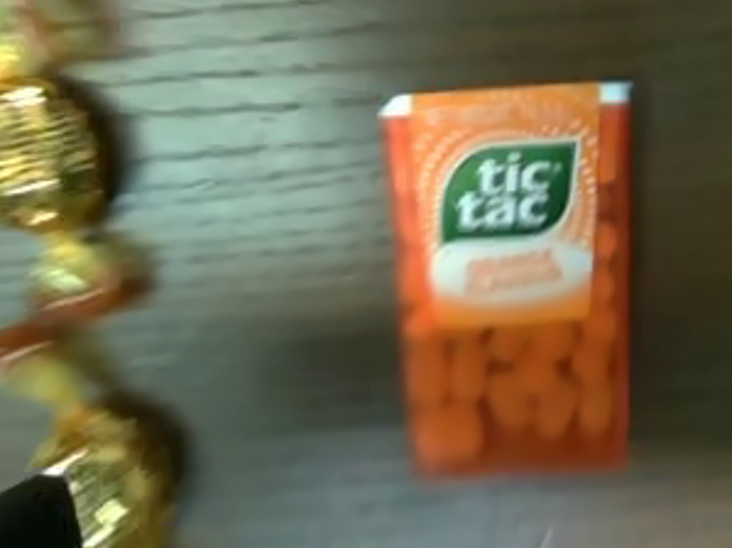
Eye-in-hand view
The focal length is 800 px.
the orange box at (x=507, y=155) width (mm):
36
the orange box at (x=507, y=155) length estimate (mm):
62
